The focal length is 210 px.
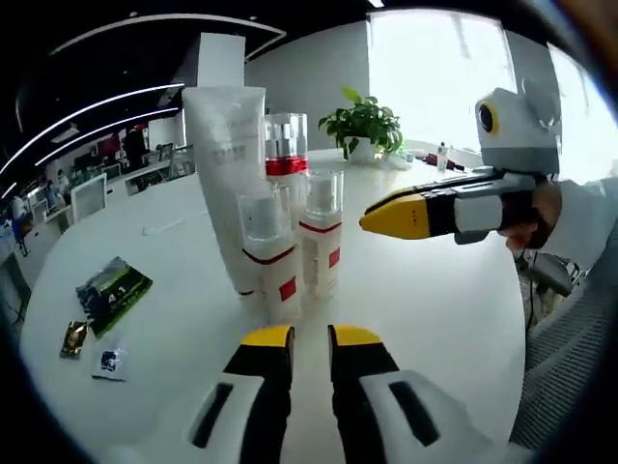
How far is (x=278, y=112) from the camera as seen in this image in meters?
2.788

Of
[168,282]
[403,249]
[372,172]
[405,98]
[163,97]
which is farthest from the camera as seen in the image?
[163,97]

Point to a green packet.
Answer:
(114, 290)

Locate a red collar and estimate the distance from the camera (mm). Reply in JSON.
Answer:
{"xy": [286, 167], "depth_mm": 151}

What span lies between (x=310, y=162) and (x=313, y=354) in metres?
0.851

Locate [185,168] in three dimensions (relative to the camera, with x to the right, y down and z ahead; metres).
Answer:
(-1.278, -0.640, 1.694)

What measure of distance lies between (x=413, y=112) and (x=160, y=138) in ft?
16.292

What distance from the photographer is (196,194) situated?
519mm

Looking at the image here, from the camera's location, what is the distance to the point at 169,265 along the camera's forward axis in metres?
0.234

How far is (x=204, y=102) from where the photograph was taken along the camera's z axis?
8.9 cm

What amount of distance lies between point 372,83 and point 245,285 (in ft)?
8.582

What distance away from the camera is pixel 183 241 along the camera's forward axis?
0.292 meters

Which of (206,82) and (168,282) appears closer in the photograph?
(168,282)

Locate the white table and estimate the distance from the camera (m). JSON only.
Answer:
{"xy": [435, 301], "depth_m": 0.179}

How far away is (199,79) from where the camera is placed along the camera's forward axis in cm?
175.7

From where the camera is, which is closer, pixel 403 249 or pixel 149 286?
pixel 149 286

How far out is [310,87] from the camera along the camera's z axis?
7.646 feet

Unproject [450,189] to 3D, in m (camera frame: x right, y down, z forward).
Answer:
(0.091, -0.028, 0.111)

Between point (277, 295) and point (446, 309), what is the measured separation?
169 mm

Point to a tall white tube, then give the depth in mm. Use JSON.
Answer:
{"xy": [223, 145], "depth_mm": 107}

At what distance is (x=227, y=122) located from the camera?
0.104 metres

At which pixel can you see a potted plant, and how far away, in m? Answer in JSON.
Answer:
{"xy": [363, 126], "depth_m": 0.763}
